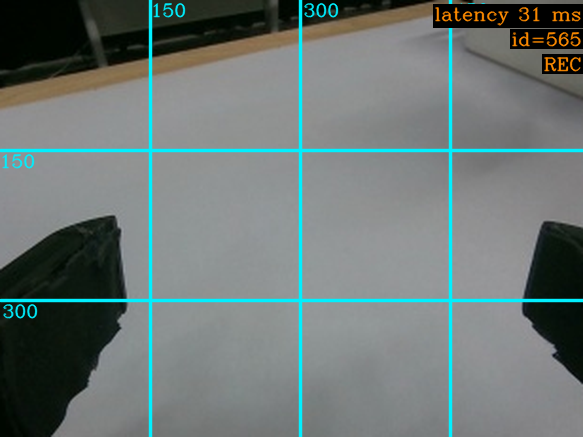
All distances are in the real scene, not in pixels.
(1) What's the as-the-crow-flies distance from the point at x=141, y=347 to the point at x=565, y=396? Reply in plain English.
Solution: It comes to 18.6 cm.
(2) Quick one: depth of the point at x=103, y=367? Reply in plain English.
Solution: I'd say 17.8 cm.
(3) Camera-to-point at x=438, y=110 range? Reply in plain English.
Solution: The point at x=438, y=110 sits about 35.9 cm away.
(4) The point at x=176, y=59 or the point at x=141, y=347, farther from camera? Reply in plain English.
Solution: Probably the point at x=176, y=59.
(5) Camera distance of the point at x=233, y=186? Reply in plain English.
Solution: Roughly 27.5 cm from the viewpoint.
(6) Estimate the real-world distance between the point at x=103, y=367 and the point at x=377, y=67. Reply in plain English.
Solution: It's about 37.3 cm.
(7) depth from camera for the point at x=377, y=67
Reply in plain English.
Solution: That's 42.5 cm.
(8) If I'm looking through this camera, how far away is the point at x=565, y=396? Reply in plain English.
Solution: Roughly 17.4 cm from the viewpoint.
